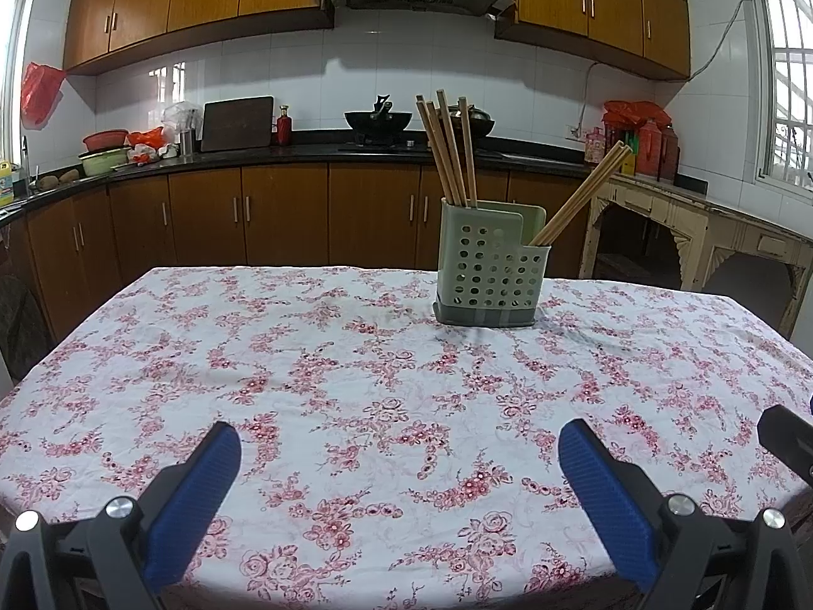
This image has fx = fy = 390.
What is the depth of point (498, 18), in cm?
158.2
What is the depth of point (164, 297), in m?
0.494
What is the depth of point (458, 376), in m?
0.375
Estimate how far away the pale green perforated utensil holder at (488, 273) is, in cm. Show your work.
Real size ≈ 13.1 cm
Opposite edges: (438, 260), (545, 268)
Apparent size = √((545 - 438)² + (268 - 260)²) = 107 px
Distance from the camera = focal length × real size / apparent size = 390 × 13.1 / 107 = 47.7 cm
